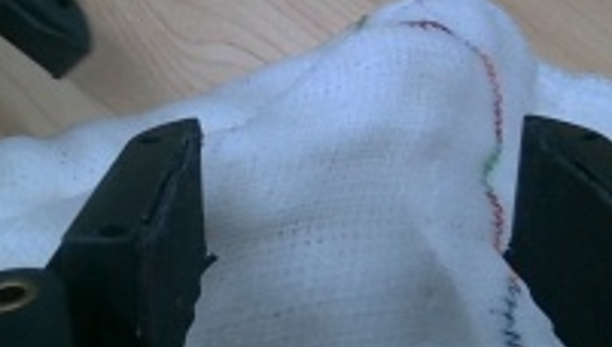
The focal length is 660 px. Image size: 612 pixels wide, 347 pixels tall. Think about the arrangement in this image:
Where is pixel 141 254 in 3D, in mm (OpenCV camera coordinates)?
(-16, 8, 67)

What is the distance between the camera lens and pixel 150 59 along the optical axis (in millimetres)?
192

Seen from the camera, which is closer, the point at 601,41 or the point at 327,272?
the point at 327,272

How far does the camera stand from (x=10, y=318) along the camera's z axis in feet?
0.202

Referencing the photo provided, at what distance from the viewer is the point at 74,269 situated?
67 millimetres

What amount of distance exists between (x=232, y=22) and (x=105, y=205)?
13.6 centimetres

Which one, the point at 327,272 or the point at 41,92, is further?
the point at 41,92

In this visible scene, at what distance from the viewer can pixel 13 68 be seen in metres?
0.187

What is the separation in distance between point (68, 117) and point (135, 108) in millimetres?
18

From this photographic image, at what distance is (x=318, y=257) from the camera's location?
0.097 metres

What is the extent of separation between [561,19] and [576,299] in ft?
0.497

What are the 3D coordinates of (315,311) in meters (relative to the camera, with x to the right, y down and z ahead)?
(0.001, 0.019, 0.095)

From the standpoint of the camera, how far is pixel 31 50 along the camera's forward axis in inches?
5.86

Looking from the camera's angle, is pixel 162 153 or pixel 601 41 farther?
pixel 601 41

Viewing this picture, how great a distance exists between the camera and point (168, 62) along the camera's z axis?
0.629 ft

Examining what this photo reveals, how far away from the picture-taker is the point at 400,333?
97 mm

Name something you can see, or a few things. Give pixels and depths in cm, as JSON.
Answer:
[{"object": "cloth", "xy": [360, 257], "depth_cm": 9.7}]
